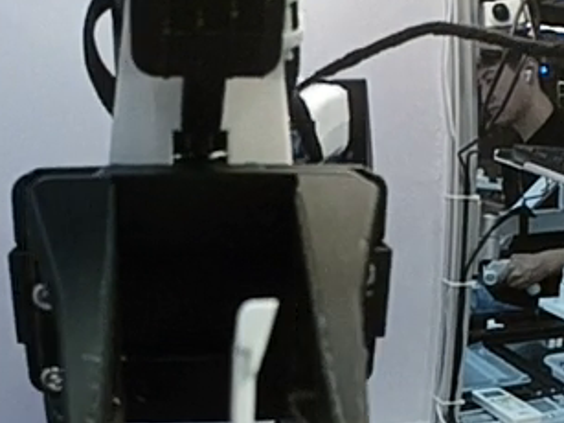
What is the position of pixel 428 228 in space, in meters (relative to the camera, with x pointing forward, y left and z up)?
(0.799, -0.193, -0.021)

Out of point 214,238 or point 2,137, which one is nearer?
point 214,238

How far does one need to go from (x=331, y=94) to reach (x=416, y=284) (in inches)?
16.04

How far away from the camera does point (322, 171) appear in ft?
0.494

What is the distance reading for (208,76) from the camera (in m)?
0.153

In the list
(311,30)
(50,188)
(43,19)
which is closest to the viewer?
(50,188)

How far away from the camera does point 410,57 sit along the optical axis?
0.763m

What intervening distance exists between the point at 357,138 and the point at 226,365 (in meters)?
0.390

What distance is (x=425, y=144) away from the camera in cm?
78.3

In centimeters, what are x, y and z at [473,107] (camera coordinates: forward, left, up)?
(76.5, -24.5, 13.4)

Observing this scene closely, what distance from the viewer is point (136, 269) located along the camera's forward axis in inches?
5.92

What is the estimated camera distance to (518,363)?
1.096 m

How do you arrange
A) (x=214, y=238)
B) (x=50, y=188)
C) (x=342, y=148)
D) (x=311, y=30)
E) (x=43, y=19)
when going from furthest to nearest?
(x=311, y=30) → (x=43, y=19) → (x=342, y=148) → (x=214, y=238) → (x=50, y=188)

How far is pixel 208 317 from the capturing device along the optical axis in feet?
0.519

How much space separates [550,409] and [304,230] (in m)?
0.898

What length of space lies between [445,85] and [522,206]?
0.202 meters

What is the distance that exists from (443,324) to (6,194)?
59.2cm

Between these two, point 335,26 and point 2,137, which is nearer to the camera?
point 2,137

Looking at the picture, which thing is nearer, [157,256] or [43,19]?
[157,256]

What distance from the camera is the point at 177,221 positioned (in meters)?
0.148

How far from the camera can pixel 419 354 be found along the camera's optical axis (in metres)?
0.820

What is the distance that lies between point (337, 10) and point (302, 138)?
1.636 ft

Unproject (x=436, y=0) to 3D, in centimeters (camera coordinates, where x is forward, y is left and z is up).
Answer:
(77.2, -20.6, 27.7)
